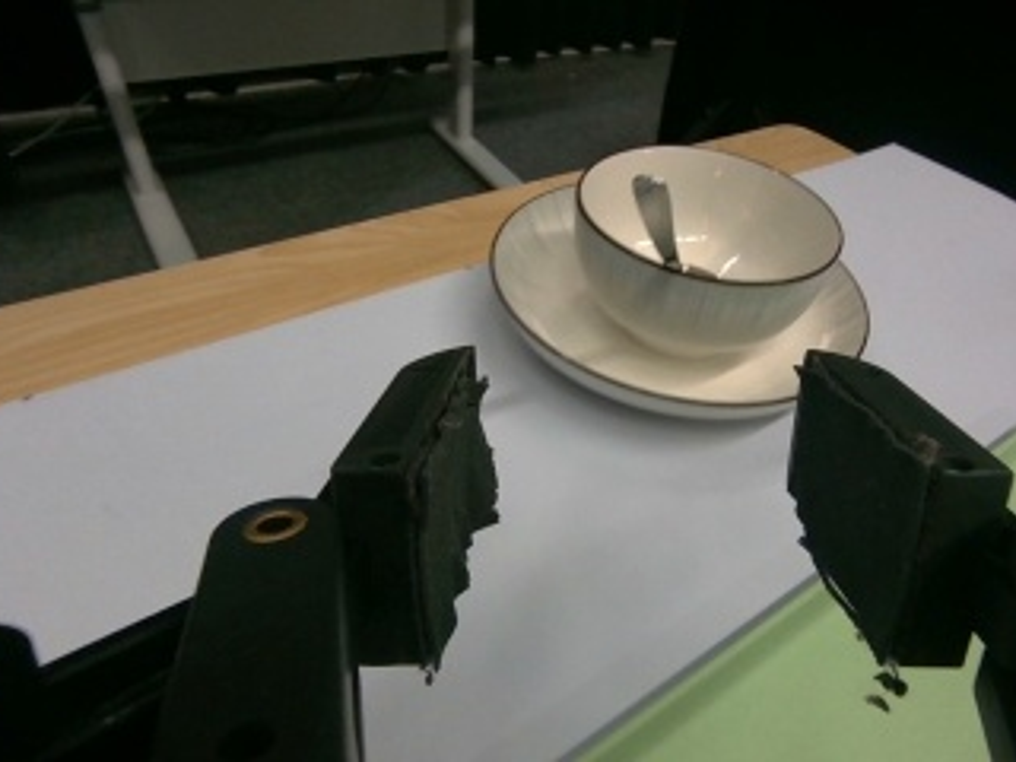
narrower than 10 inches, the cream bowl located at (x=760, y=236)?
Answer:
yes
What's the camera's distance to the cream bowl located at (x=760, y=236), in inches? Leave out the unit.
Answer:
12.9
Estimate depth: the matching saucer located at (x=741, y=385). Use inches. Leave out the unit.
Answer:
12.1
